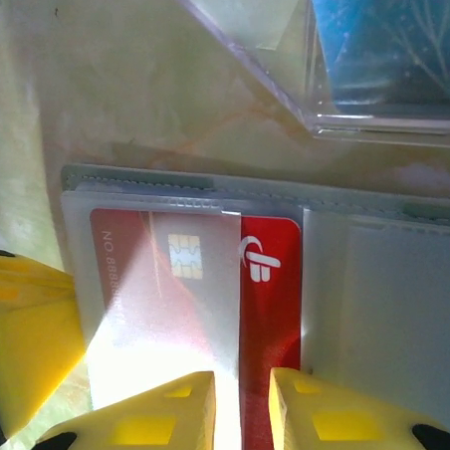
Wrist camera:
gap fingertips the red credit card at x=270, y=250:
4cm
